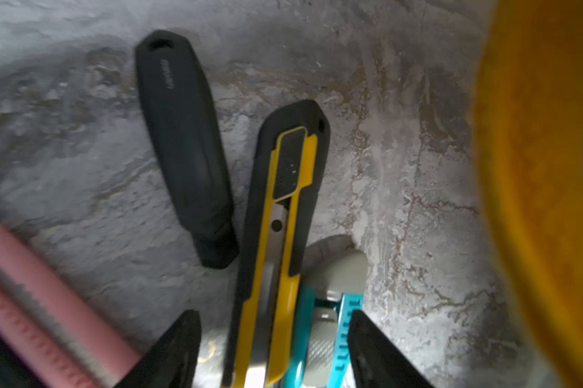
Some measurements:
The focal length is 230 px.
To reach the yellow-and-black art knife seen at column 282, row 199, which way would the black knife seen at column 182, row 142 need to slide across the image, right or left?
Right
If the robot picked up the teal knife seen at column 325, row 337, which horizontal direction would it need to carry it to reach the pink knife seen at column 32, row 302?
Left
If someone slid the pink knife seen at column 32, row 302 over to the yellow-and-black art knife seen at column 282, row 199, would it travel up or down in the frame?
Up
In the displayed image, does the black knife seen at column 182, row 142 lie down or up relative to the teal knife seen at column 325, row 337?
Up
